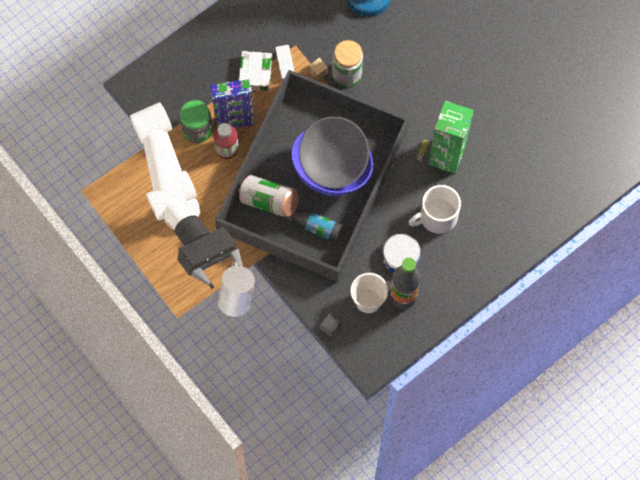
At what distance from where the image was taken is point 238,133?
4.113 meters

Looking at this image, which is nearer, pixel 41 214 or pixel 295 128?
pixel 41 214

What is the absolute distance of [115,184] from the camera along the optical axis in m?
4.071

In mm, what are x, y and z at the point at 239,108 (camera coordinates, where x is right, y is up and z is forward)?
(-181, 296, 4013)

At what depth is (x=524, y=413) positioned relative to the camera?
15.962ft

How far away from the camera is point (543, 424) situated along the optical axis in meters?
4.856

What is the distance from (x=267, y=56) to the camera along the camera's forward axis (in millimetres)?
4146

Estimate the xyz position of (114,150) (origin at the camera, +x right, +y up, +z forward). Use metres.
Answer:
(-0.588, 0.256, 5.108)

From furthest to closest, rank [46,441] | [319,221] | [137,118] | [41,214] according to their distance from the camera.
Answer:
[46,441], [319,221], [137,118], [41,214]

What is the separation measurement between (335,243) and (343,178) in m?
0.148

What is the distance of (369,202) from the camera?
13.059 feet

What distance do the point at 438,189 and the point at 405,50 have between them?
1.263ft

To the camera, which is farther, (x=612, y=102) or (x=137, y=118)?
(x=612, y=102)

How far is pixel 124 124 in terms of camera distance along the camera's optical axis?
513.5 cm

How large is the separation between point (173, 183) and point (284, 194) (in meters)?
0.299

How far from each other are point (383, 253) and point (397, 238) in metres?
0.047

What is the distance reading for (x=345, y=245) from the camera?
4023 mm
